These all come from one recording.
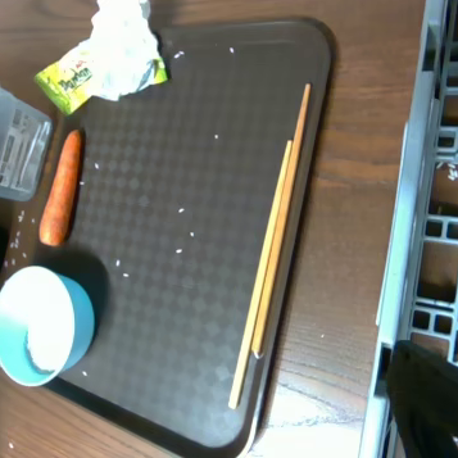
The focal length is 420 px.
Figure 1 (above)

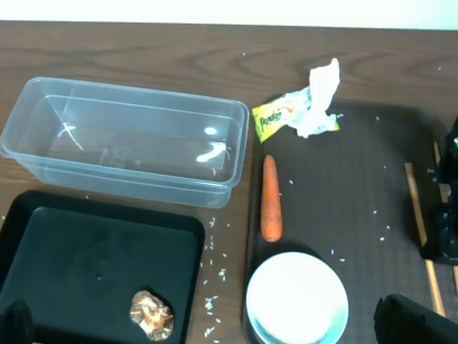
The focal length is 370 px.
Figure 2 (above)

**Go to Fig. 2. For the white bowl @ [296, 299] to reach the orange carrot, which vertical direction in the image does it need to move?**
up

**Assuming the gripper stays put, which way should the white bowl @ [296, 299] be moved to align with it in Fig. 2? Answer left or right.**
left

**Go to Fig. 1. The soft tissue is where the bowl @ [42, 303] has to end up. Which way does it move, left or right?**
right

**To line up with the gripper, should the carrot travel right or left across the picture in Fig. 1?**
right

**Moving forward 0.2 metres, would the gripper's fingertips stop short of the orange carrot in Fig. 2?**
yep

